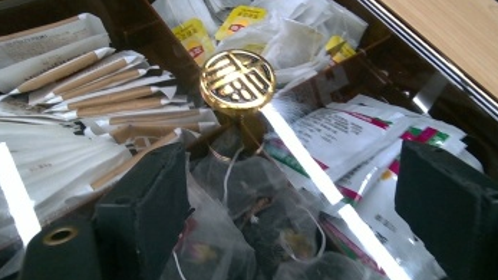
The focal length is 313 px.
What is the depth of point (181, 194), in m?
0.091
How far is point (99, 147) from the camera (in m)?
0.143
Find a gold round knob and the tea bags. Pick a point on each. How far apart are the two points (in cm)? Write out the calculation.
Gold round knob: pixel (238, 82), depth: about 13.0 cm
Tea bags: pixel (264, 239), depth: about 13.1 cm
Offset across the image: about 6.6 cm
Depth offset = 13.1 - 13.0 = 0.1 cm
Straight-line distance = sqrt(offset across the image^2 + depth offset^2) = sqrt(6.6^2 + 0.1^2) = 6.6 cm
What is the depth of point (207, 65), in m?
0.132
